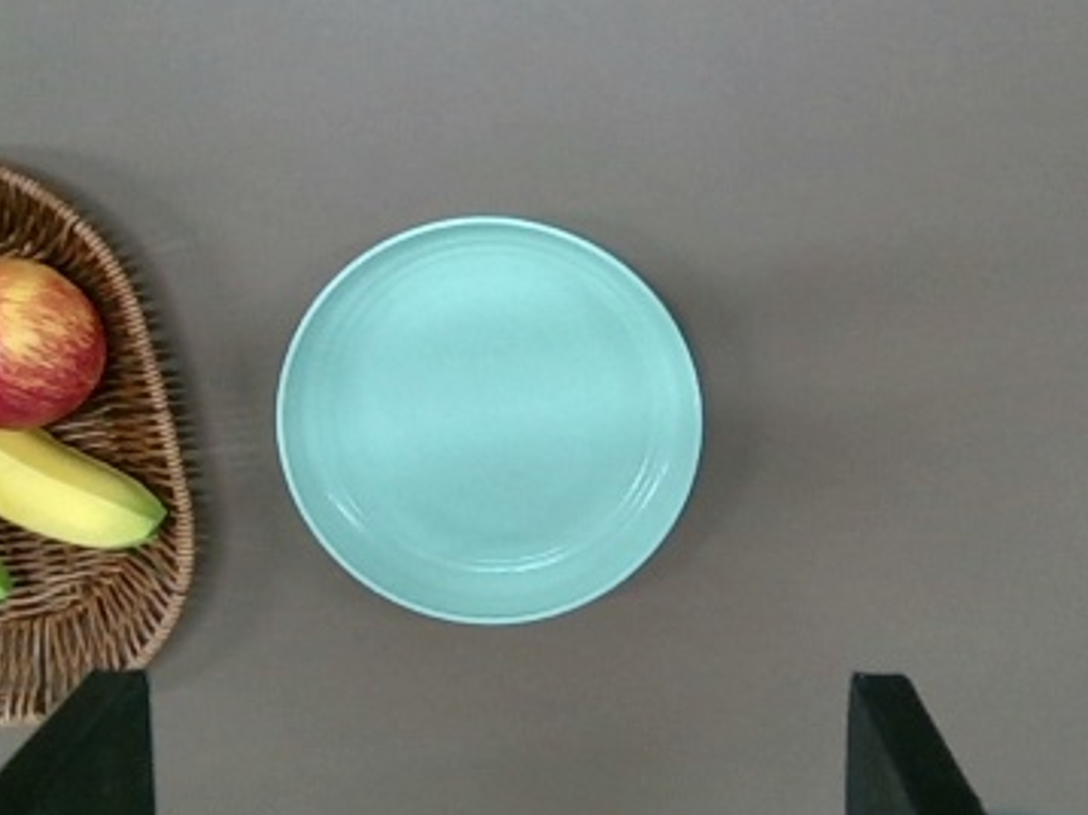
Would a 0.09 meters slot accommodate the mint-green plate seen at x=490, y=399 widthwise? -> No.
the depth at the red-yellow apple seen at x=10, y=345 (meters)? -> 0.498 meters.
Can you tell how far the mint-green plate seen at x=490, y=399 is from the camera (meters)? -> 0.571 meters.
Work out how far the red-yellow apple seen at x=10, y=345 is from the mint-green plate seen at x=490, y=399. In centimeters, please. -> 21.4 centimeters.
